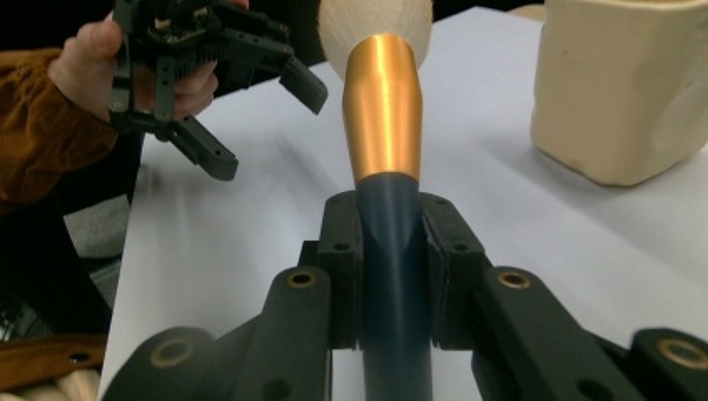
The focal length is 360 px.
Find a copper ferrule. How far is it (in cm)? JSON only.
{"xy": [381, 102], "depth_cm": 8.7}
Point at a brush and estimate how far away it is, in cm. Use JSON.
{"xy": [374, 30], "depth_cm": 9.5}
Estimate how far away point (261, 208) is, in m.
0.288
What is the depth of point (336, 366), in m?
0.180
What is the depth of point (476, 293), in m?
0.069
